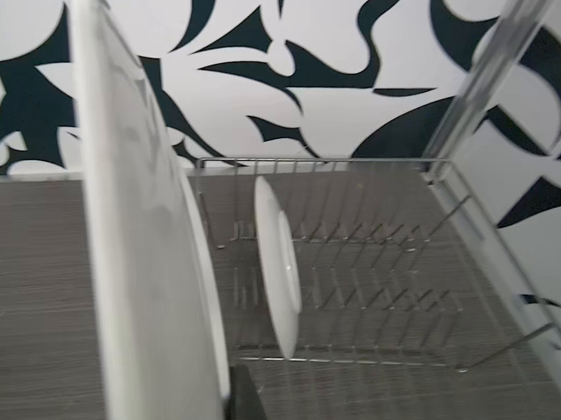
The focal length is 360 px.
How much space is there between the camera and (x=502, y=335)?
0.504 m

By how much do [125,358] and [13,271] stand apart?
50.6 cm

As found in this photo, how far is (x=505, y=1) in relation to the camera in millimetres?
532

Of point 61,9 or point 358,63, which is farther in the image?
point 358,63

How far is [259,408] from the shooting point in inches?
3.03

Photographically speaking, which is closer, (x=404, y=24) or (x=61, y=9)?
(x=61, y=9)

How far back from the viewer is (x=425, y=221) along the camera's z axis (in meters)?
0.601

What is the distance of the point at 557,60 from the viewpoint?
513 millimetres

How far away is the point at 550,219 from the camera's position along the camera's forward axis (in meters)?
0.546

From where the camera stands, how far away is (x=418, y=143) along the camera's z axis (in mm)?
694

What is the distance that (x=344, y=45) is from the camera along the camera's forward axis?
1.718 ft

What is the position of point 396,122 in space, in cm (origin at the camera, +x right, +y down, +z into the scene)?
(18.9, -14.1, 64.9)

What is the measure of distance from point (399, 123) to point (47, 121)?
1.906 feet

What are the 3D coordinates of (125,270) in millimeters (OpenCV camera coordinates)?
(-21, 8, 46)

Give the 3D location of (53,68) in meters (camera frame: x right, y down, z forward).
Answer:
(-0.317, -0.186, 0.436)

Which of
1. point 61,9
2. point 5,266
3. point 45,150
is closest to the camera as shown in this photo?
point 61,9

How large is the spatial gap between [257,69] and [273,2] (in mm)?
91

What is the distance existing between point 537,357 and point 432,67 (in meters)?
0.377

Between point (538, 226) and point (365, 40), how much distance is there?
0.331 meters

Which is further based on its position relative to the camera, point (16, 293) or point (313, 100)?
point (313, 100)

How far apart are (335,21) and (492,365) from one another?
0.435 m

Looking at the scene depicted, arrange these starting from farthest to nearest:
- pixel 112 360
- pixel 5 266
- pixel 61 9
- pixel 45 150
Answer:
1. pixel 45 150
2. pixel 5 266
3. pixel 61 9
4. pixel 112 360

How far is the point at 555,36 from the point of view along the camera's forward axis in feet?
1.678
